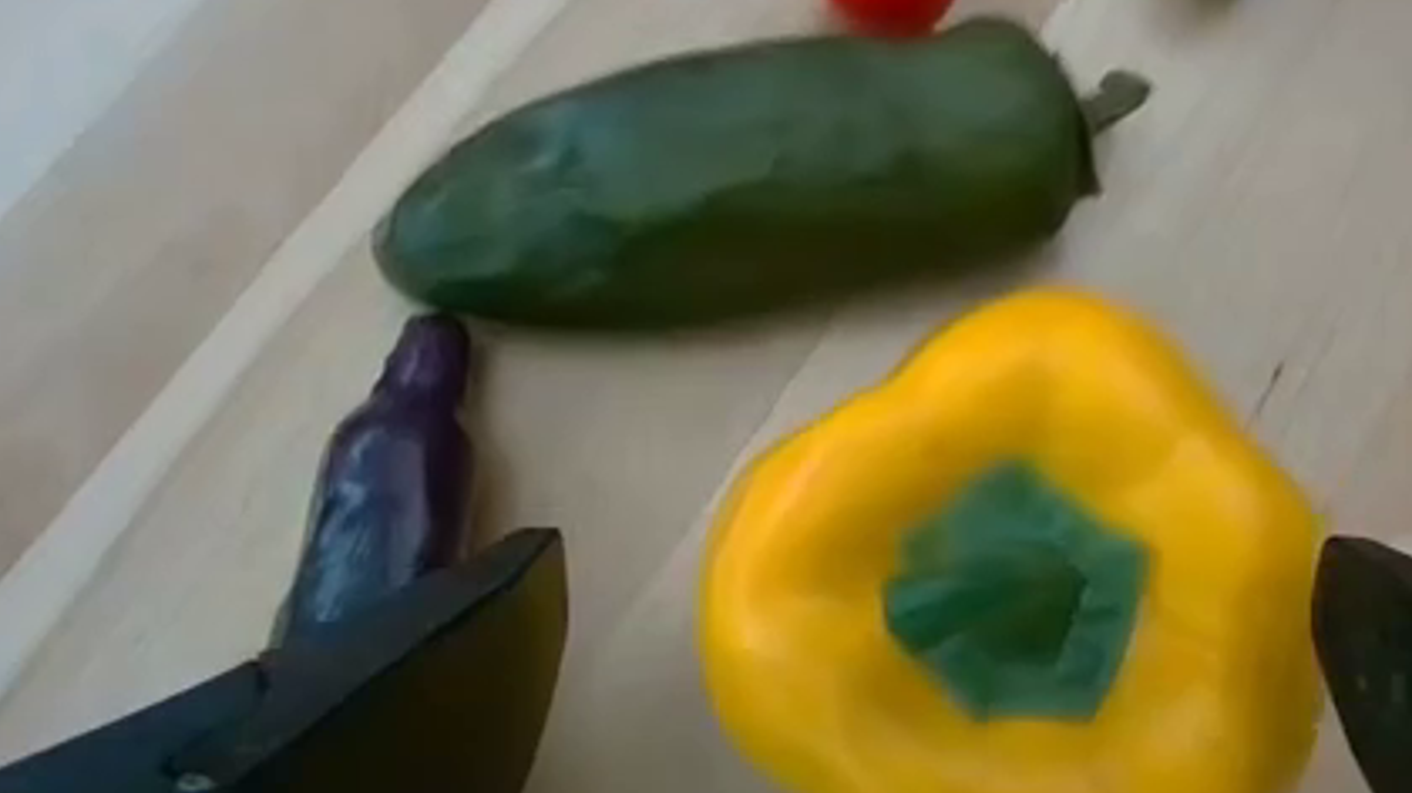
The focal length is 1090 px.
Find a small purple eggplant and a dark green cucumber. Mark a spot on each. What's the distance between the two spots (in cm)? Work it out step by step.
Small purple eggplant: pixel (388, 475), depth ≈ 16.8 cm
Dark green cucumber: pixel (744, 176), depth ≈ 17.4 cm
Difference across the image ≈ 7.3 cm
Depth difference = 17.4 − 16.8 = 0.6 cm
Total distance = √(difference across the image² + depth difference²) = √(7.3² + 0.6²) = 7.3 cm
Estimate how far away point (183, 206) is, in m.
0.198
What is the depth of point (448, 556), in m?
0.168
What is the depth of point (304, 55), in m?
0.205
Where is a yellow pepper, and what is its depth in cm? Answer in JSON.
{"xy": [1010, 596], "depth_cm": 11.7}
